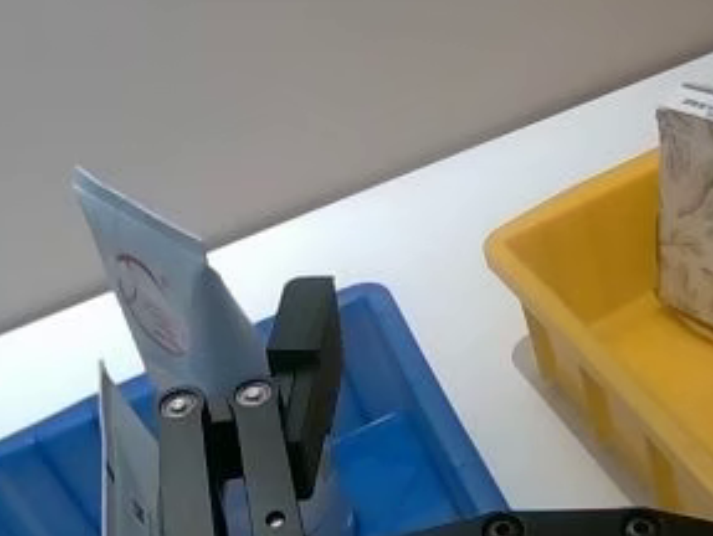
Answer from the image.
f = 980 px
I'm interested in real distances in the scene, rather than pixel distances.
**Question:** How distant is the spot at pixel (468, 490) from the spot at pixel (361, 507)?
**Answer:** 88 millimetres

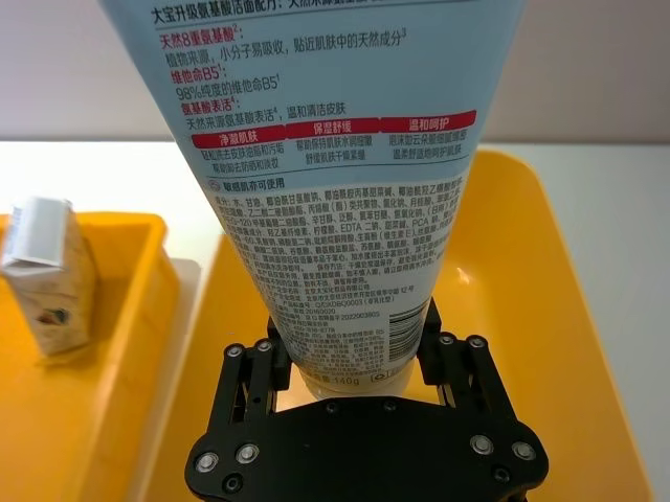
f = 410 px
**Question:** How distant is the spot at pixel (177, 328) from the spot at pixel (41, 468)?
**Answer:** 121 millimetres

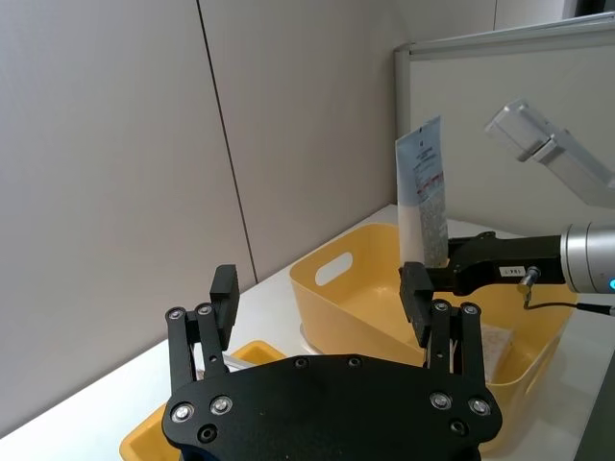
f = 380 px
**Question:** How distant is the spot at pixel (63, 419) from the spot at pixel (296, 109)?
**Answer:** 558 millimetres

